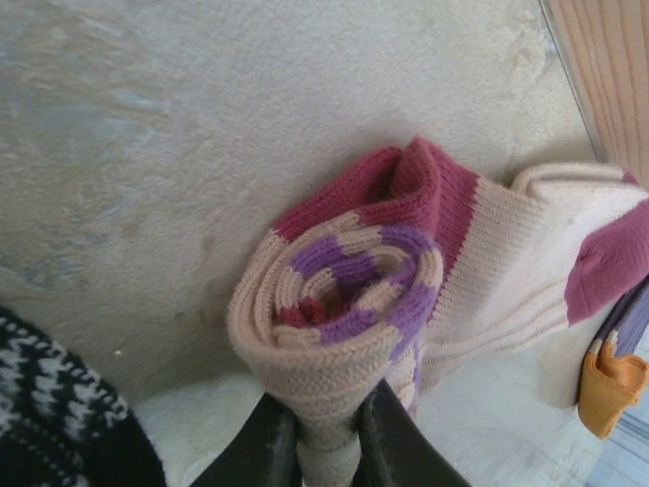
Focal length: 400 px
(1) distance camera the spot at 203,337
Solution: 9 centimeters
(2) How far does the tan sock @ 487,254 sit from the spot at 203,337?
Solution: 8 centimeters
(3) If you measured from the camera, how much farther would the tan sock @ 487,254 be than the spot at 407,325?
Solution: 5 centimeters
